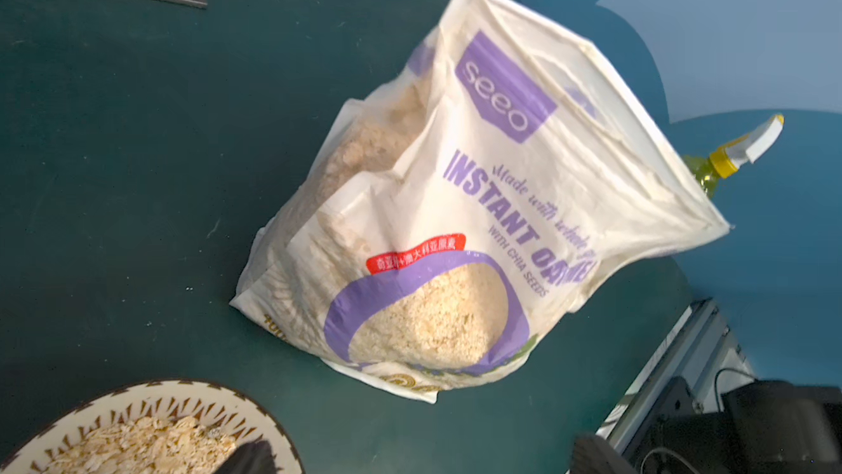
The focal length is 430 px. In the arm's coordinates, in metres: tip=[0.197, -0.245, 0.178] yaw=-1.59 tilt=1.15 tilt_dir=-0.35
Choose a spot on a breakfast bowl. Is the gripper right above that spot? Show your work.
Breakfast bowl: at (153, 399)
Where the gripper would land: (227, 469)
Error right in the picture: about -0.044 m
Error up in the picture: about 0.020 m
Picture right, in the arm's axes = (cos(yaw), sin(yaw)) = (cos(-1.59), sin(-1.59)) = (-0.019, -1.000)
Picture up, in the arm's axes = (-sin(yaw), cos(yaw)) = (1.000, -0.019)
Move = error right * picture right + error up * picture up = -0.044 * (-0.019, -1.000) + 0.020 * (1.000, -0.019) = (0.021, 0.044) m
Target = tip + move = (0.197, -0.245) + (0.021, 0.044) = (0.218, -0.201) m
Length of the move = sqrt(0.021^2 + 0.044^2) = 0.049 m
Lined up (within 0.02 m)? 0.049 >= 0.02, so no
